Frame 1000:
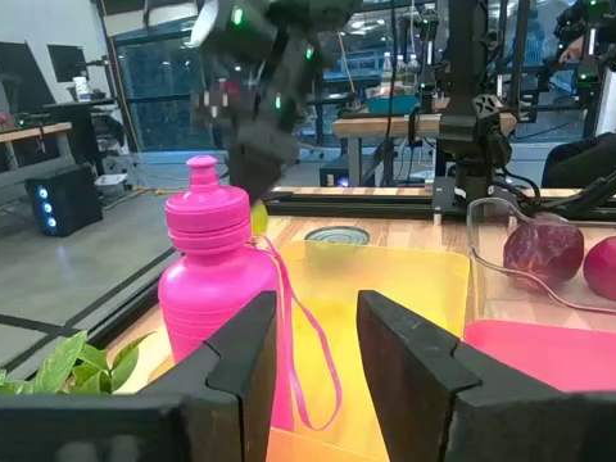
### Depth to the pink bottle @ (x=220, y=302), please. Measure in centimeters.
22 centimetres, roughly.

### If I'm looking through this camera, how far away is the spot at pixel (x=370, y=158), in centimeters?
Approximately 251 centimetres.

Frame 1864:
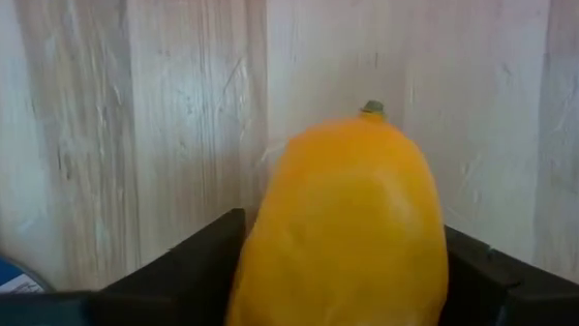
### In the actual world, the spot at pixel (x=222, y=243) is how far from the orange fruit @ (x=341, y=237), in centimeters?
~3 centimetres

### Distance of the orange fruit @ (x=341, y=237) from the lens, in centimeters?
7 centimetres or so.

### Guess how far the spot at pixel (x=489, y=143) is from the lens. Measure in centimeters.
Around 11 centimetres.

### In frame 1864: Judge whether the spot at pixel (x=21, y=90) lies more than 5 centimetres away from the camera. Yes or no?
Yes

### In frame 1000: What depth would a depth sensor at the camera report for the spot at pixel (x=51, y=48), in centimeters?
About 344 centimetres.

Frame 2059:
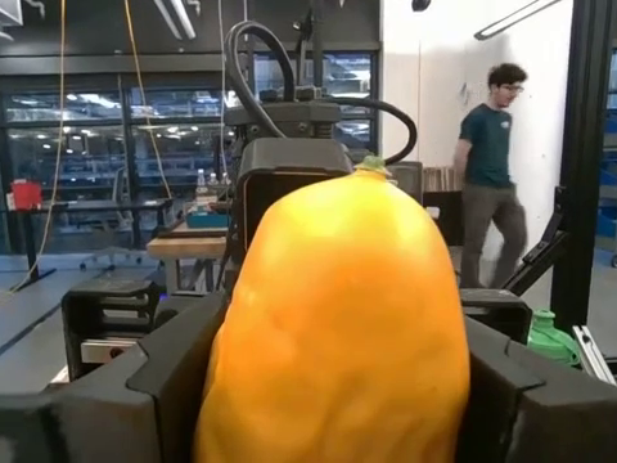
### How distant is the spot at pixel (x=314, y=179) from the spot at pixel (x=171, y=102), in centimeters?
About 457 centimetres apart.

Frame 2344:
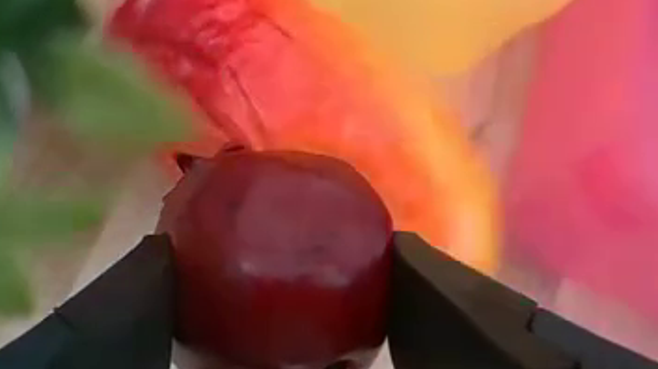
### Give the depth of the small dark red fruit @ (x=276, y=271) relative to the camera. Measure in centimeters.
Depth: 9 centimetres.

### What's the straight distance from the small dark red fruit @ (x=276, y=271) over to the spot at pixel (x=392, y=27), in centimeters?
Roughly 13 centimetres.

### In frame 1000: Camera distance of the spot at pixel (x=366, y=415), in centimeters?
Around 31 centimetres.

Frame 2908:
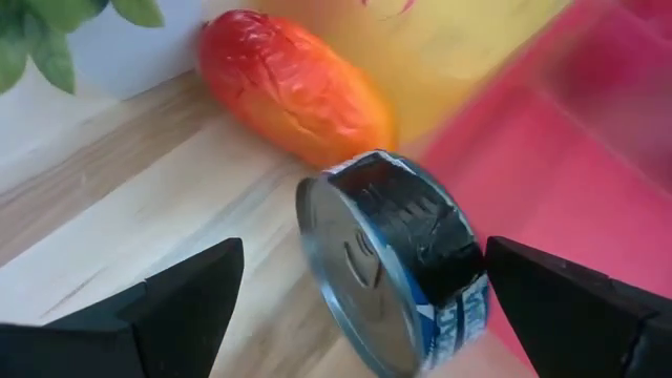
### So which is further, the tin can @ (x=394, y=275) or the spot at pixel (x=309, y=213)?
Probably the spot at pixel (x=309, y=213).

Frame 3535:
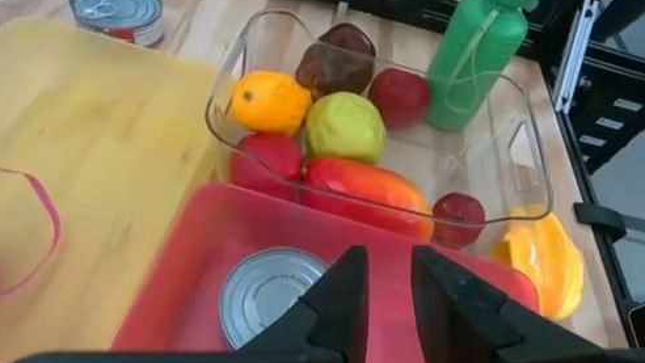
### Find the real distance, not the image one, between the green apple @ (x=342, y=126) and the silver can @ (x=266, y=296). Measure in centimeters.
About 15 centimetres.

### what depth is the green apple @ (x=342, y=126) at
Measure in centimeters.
Estimated at 36 centimetres.

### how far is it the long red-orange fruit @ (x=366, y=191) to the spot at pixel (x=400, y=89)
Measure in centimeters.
14 centimetres

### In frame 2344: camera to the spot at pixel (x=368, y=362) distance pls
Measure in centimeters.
About 10 centimetres from the camera.

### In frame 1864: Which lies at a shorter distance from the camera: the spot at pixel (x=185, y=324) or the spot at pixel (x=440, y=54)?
The nearer one is the spot at pixel (x=185, y=324).

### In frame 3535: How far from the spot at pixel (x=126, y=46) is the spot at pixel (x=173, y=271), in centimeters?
Roughly 21 centimetres in a straight line.

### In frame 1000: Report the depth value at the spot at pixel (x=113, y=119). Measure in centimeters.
Its depth is about 479 centimetres.

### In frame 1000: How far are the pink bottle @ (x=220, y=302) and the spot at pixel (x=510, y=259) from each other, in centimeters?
Approximately 36 centimetres.

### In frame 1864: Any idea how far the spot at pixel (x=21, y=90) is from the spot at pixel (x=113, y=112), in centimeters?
3 centimetres

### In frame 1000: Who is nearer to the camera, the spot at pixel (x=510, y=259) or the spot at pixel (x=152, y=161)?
The spot at pixel (x=510, y=259) is closer to the camera.

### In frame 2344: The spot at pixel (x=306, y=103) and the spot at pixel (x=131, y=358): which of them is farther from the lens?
Looks like the spot at pixel (x=306, y=103).

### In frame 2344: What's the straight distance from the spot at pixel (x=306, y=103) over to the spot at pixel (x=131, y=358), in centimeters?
It comes to 8 centimetres.

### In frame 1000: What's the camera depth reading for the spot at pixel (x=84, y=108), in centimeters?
Somewhere near 359 centimetres.

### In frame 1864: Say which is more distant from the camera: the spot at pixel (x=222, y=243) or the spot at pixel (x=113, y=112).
The spot at pixel (x=113, y=112) is more distant.

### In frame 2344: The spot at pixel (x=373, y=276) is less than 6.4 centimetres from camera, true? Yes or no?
No

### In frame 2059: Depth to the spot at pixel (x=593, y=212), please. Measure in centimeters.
I'd estimate 56 centimetres.

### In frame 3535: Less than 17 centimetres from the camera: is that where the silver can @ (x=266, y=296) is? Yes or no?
No

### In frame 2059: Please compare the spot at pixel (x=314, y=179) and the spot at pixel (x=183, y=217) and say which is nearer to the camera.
The closer one is the spot at pixel (x=314, y=179).

